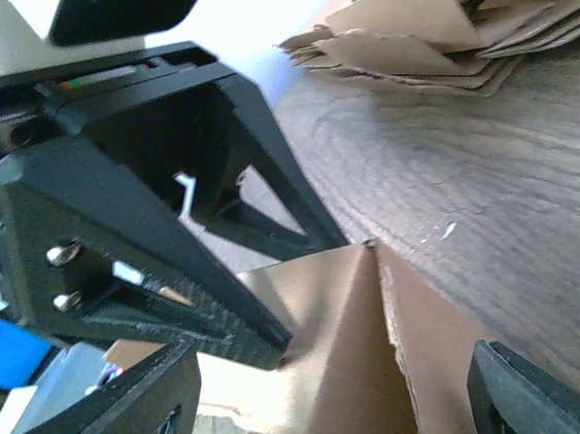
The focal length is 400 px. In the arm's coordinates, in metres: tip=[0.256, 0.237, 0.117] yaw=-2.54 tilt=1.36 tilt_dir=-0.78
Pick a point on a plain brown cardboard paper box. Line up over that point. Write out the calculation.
Plain brown cardboard paper box: pixel (367, 392)
Going straight down, the gripper lands at: (354, 377)
Error right in the picture ≈ -0.001 m
Error up in the picture ≈ -0.001 m
Picture right, in the arm's axes = (cos(yaw), sin(yaw)) = (cos(-2.54), sin(-2.54)) = (-0.824, -0.566)
Picture up, in the arm's axes = (-sin(yaw), cos(yaw)) = (0.566, -0.824)
Move = error right * picture right + error up * picture up = -0.001 * (-0.824, -0.566) + (-0.001) * (0.566, -0.824) = (0.000, 0.001) m
Target = tip + move = (0.256, 0.237) + (0.000, 0.001) = (0.256, 0.238) m
Length of the move = sqrt(0.000^2 + 0.001^2) = 0.001 m
Lined up to begin with (within 0.02 m)? 0.001 < 0.02, so yes
